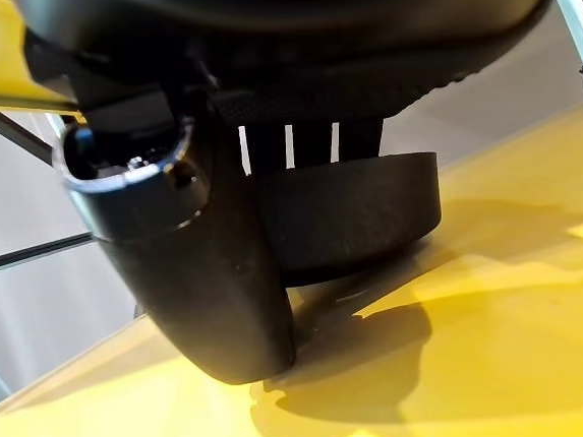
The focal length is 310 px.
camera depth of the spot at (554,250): 0.083 m
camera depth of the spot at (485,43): 0.055 m
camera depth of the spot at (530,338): 0.064 m
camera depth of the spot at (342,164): 0.088 m
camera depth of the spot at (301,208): 0.087 m
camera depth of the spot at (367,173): 0.089 m
